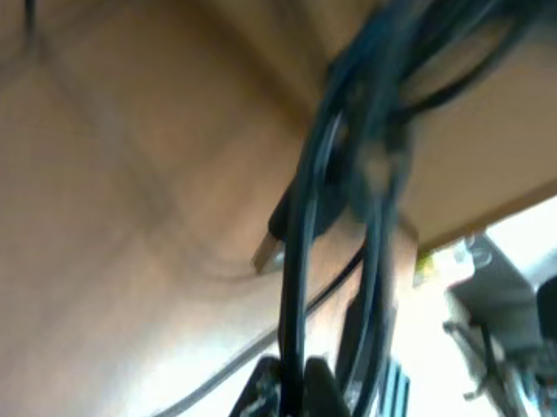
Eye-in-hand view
Query: How far back from the lens is pixel (x=120, y=284)? Say it as you would aloud.
Result: Forty-five centimetres
Query: Kindly provide the distance between pixel (x=436, y=185) and pixel (x=141, y=169). Say it as you would aloud.
Result: Fifty-five centimetres
Query: how far between pixel (x=6, y=324) and pixel (x=120, y=284)
Say it as you would aloud.
Result: Ten centimetres
Query: Is pixel (x=141, y=169) less than 31 centimetres out from the lens? True or false?
Result: False
Query: Quick one: how much further out is pixel (x=436, y=185) than pixel (x=0, y=318)? Say it as you would aloud.
Result: Fifty-two centimetres
Query: Which one is more in the foreground, pixel (x=467, y=392) or pixel (x=6, y=324)?
Result: Pixel (x=6, y=324)
Query: What's the distance from my viewpoint to pixel (x=73, y=279)? Say it as you would aloud.
Result: Forty-two centimetres
Query: Quick check: how far is pixel (x=467, y=392) from pixel (x=73, y=279)? Say it as you would aloud.
Result: Two hundred sixty-one centimetres
